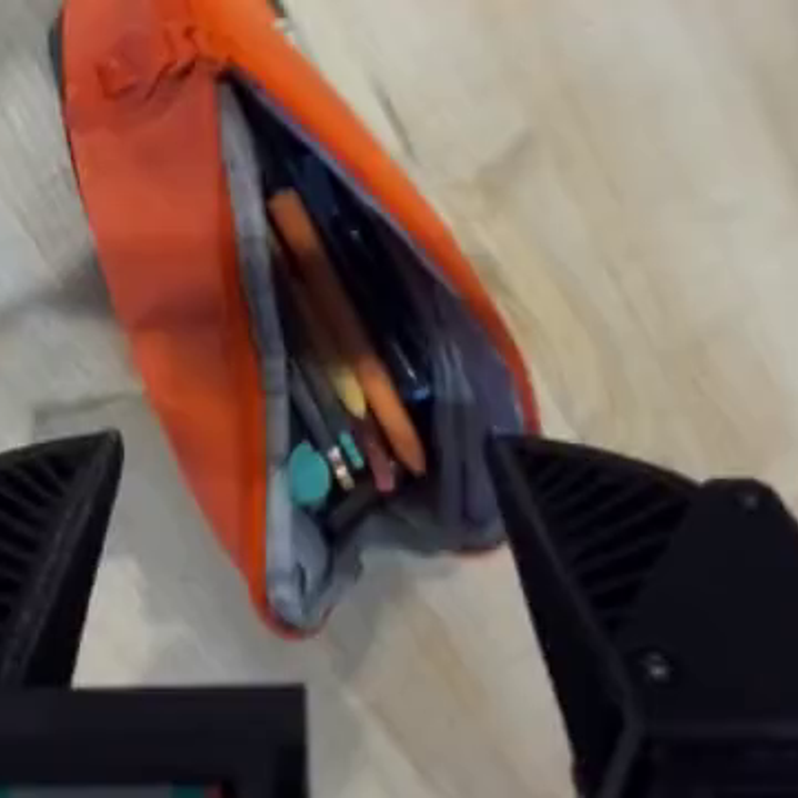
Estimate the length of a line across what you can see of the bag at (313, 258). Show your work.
Real size ~ 9.9 cm
Edges: (132, 341), (428, 206)
Size in pixels = sqrt((428 - 132)**2 + (341 - 206)**2) = 325 px
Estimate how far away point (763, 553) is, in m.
0.13
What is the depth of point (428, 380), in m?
0.28
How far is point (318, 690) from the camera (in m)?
0.34
